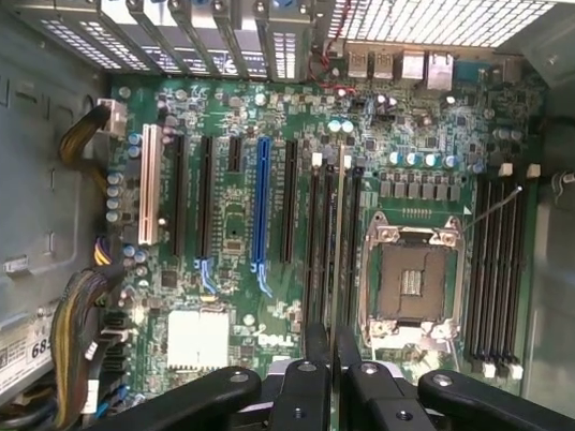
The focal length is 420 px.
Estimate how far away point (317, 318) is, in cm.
31.5
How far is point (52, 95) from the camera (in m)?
0.248
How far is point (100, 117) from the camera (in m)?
0.250
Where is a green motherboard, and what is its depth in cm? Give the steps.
Position in the image: (279, 174)
Opposite edges: (113, 237), (473, 221)
Apparent size = sqrt((473 - 113)**2 + (237 - 221)**2) = 360 px
Actual size ~ 26.4 cm
Depth = focal length * actual size / apparent size = 420 * 26.4 / 360 = 30.8 cm
